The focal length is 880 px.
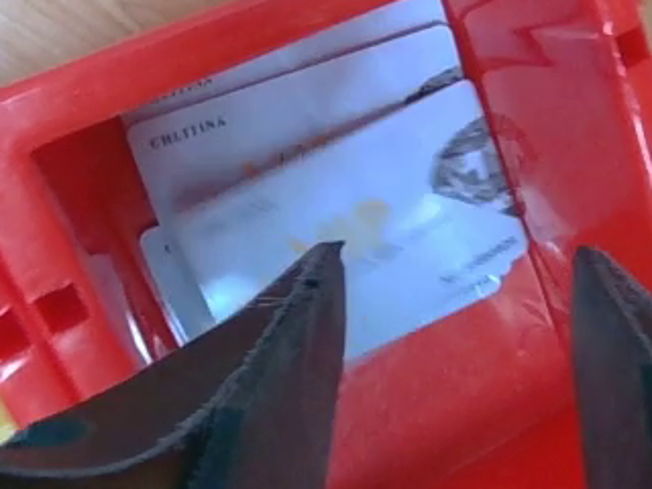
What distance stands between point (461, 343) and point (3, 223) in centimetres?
14.7

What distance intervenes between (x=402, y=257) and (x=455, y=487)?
0.233 ft

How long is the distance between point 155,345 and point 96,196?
40mm

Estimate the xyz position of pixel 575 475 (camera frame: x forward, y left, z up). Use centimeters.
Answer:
(24.5, -7.0, -6.5)

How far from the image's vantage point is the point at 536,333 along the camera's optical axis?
262 millimetres

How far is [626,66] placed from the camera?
0.16 metres

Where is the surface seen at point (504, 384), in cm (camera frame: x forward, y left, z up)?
(26.4, -5.4, -4.2)

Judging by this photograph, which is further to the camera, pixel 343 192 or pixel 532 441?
pixel 532 441

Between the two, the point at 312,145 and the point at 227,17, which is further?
the point at 312,145

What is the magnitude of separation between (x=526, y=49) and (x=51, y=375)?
4.65 inches

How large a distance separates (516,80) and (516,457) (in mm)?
115

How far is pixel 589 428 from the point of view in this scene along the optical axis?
0.420ft

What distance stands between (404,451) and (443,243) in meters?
0.06

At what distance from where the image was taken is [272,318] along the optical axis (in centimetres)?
11.1

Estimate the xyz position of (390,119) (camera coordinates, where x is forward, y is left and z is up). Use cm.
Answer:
(22.9, -1.7, 3.3)

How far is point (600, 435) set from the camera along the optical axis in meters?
0.12

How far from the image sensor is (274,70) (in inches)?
8.66

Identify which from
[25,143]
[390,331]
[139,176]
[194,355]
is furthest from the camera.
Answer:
[390,331]

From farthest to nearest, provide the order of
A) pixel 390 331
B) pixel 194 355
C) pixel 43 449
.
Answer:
1. pixel 390 331
2. pixel 194 355
3. pixel 43 449

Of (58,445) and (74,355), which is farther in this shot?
(74,355)

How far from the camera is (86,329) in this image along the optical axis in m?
0.15

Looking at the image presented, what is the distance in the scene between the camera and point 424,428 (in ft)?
0.86

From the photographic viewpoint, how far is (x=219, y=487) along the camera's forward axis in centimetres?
7.7
